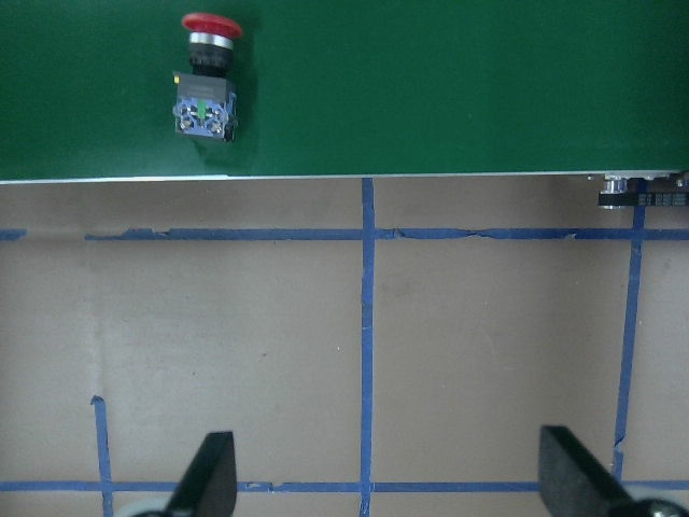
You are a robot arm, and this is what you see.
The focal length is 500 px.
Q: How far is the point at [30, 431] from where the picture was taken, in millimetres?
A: 462
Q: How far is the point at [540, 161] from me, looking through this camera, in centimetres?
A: 35.9
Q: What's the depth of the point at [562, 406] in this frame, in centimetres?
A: 46.1
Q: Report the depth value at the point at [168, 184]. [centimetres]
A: 43.2
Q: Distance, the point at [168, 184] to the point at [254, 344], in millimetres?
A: 159
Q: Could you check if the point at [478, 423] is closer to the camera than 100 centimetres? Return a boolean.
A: True
